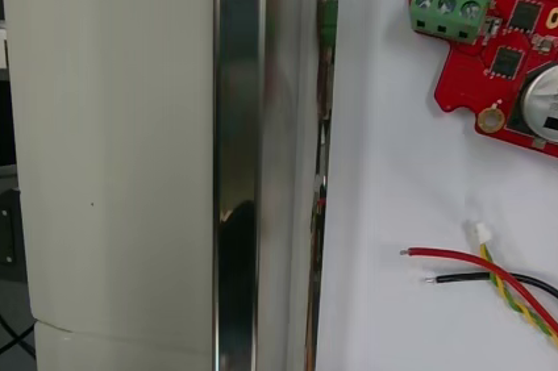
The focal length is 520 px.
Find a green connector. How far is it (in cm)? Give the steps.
Location: (438, 9)
Endpoints: (412, 2), (484, 20)
Span in the image = sqrt((484 - 412)^2 + (20 - 2)^2) = 74 px
Real span: about 1.7 cm
Distance from the camera = focal length * real span / span in the image = 520 * 1.7 / 74 = 11.9 cm
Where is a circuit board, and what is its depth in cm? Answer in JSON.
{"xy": [521, 50], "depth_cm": 11.8}
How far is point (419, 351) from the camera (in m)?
0.150
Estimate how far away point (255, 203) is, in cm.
11.8
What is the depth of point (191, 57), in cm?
14.4
